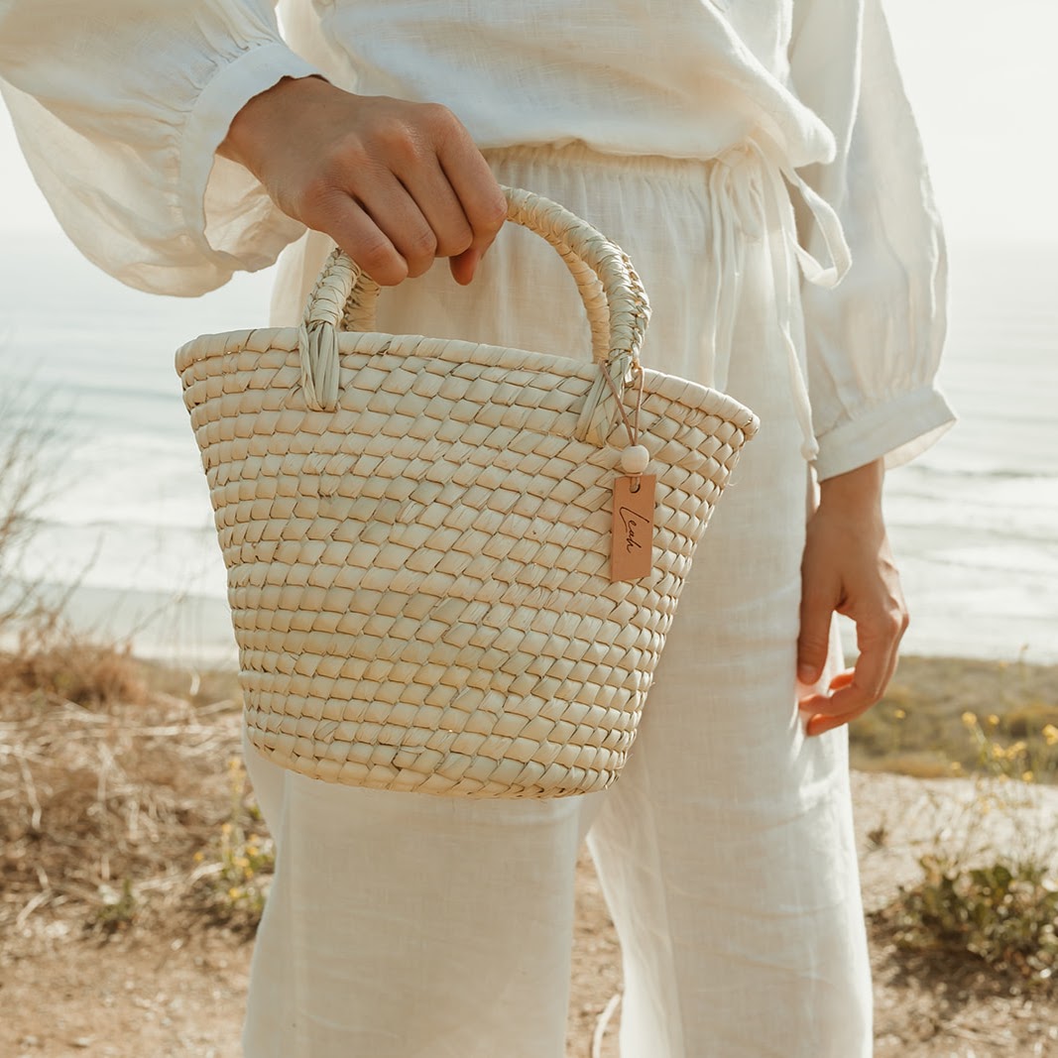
How far does the camera sit from the braided handle wrap at (578, 254)? No need to be exact. Use a full sentence. Measured from the camera, the braided handle wrap at (578, 254) is 0.98 m away.
The basket rim at (472, 357) and the braided handle wrap at (578, 254): distance? No need to be exact. Use a full sentence. A straight line from the basket rim at (472, 357) to the braided handle wrap at (578, 254) would be 0.10 m long.
Between pixel (864, 482) and the leather hang tag, which is nearer the lens? Use a full sentence. Comparing how far the leather hang tag and pixel (864, 482) are from the camera, the nearer is the leather hang tag.
From the camera, how far is the woven straw basket tote? No need to be exact. Use a full sentence. Looking through the camera, the woven straw basket tote is about 0.92 m away.
I need to know if the basket rim is closer than 2 m to the camera. Write 1 for yes and 0 for no. 1
Along the viewing direction, how far away is pixel (789, 835)? No need to be exact. Use a full sentence. The distance from the camera to pixel (789, 835) is 1.18 m.
